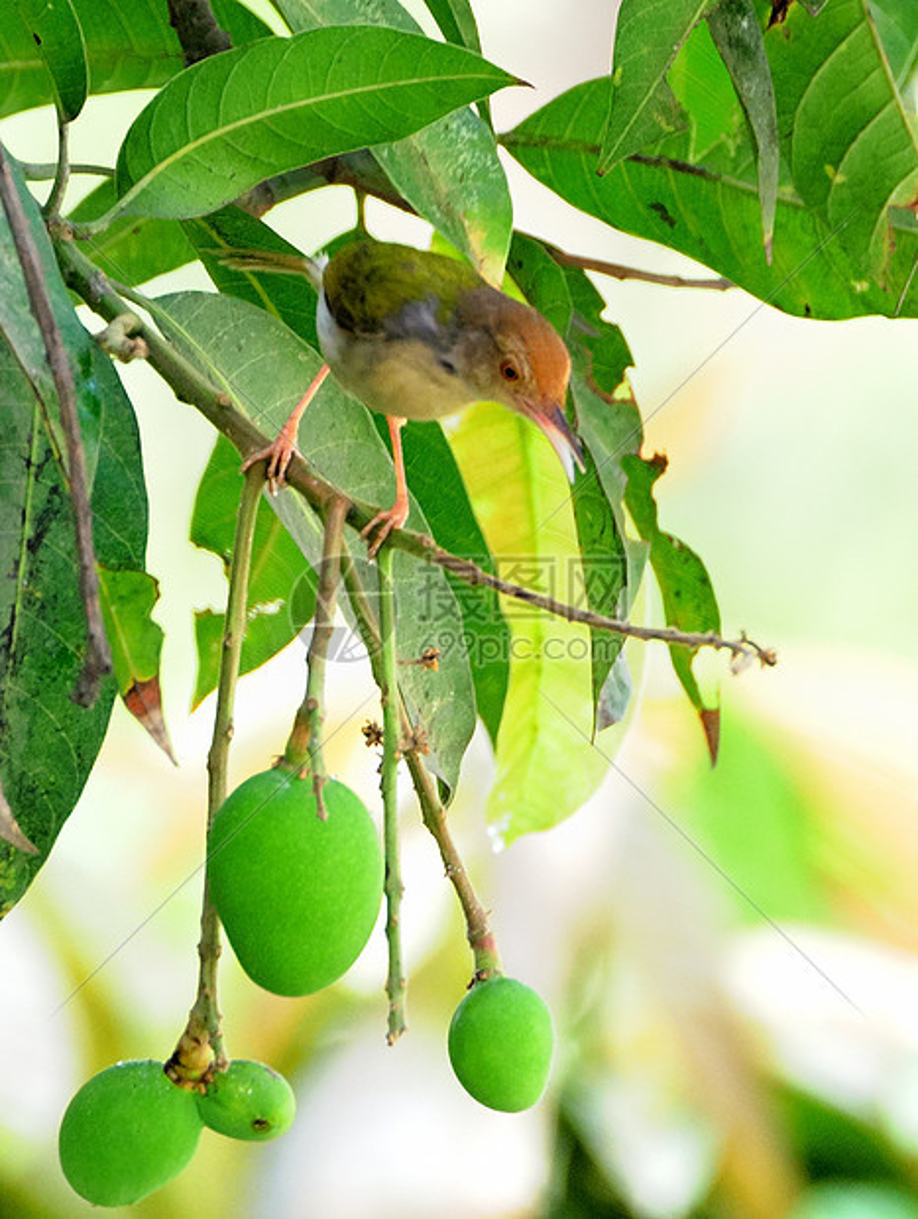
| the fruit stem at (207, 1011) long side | 118 mm |
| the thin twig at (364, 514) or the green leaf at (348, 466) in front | the thin twig |
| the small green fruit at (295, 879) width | 30 mm |
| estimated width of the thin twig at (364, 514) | 4 mm |
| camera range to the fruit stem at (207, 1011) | 389 mm |
